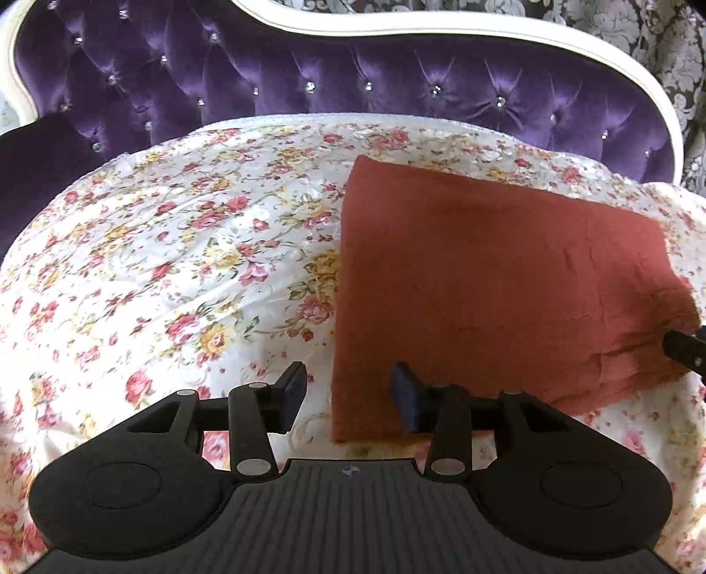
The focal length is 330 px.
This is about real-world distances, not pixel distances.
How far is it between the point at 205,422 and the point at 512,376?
0.458ft

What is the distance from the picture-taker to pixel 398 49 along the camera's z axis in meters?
0.367

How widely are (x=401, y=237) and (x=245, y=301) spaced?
116 mm

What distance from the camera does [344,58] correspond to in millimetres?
392

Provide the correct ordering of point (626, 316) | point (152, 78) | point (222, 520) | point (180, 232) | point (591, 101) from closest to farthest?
point (222, 520) < point (626, 316) < point (180, 232) < point (591, 101) < point (152, 78)

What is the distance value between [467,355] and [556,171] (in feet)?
1.083

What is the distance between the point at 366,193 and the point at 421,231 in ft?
0.200

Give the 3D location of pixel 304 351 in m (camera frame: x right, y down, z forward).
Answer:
(-0.028, 0.033, 0.194)

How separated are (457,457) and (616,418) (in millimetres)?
179

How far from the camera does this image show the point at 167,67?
0.382m

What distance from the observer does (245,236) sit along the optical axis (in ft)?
0.852

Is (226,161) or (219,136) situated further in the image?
(219,136)

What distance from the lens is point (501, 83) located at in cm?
35.1

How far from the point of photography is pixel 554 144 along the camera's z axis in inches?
15.00

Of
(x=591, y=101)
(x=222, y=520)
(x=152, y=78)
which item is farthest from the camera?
(x=152, y=78)

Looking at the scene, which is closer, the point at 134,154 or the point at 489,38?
the point at 489,38

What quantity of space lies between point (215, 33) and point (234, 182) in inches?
12.43

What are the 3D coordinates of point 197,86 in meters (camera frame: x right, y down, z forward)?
(-0.253, -0.344, 0.417)

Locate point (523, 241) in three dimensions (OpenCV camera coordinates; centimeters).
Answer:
(12.5, -3.9, 21.2)

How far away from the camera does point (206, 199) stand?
30.5cm

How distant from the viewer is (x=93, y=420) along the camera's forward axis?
0.538 ft

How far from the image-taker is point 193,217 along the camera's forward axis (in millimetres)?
286

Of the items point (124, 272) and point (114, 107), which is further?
point (114, 107)
